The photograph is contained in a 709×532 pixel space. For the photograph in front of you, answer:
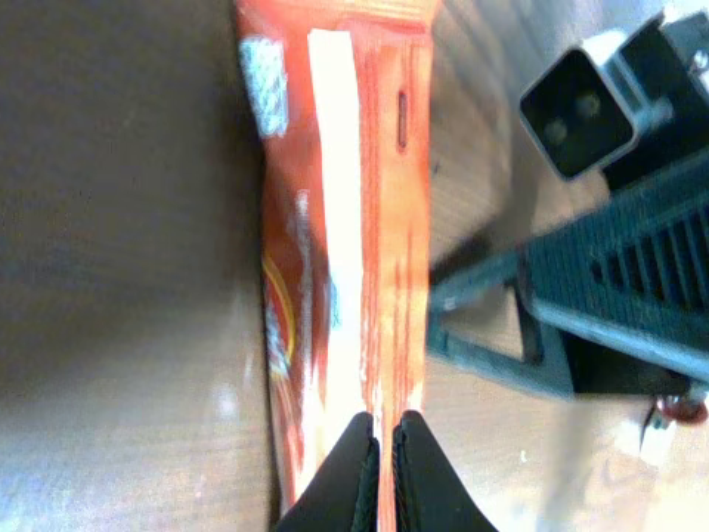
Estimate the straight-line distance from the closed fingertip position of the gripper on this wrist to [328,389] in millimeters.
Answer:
34

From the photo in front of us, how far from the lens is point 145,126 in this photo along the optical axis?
0.10 metres

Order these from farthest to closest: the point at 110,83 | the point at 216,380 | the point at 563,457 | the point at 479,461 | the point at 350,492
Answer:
the point at 563,457 → the point at 479,461 → the point at 216,380 → the point at 110,83 → the point at 350,492

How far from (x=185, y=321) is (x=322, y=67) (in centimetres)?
7.3

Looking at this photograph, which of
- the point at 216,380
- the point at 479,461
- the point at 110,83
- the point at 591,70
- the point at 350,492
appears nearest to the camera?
the point at 350,492

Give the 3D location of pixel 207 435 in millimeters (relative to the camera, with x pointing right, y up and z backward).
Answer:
(-37, -43, -123)

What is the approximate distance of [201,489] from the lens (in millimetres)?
125

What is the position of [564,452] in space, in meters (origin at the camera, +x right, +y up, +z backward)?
(0.164, -0.146, -0.363)

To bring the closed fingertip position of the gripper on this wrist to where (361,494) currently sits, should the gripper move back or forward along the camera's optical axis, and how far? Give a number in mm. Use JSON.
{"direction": "back", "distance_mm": 23}

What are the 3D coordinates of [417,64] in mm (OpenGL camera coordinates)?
(21, 66, -156)

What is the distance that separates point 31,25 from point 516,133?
0.19m

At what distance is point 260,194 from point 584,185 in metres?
0.24

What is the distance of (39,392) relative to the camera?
3.70 inches

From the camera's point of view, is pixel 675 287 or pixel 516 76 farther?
pixel 516 76

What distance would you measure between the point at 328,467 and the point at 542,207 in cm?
21.9

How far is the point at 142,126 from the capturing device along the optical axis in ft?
0.32

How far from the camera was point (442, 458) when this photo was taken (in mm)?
72

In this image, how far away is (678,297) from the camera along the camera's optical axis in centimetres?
10.1

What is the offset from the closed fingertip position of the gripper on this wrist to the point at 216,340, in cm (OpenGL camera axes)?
(-3.8, 1.5, -2.5)

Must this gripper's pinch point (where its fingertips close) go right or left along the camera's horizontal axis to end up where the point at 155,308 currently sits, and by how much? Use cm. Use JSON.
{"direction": "left", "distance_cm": 4.8}

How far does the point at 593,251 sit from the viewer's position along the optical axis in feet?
0.34

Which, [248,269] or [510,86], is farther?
[510,86]

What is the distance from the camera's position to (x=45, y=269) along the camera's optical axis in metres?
0.09

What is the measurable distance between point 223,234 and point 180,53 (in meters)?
0.04

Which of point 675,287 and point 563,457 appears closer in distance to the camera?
point 675,287

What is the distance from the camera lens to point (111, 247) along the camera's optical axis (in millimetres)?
99

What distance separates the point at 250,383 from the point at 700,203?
119 mm
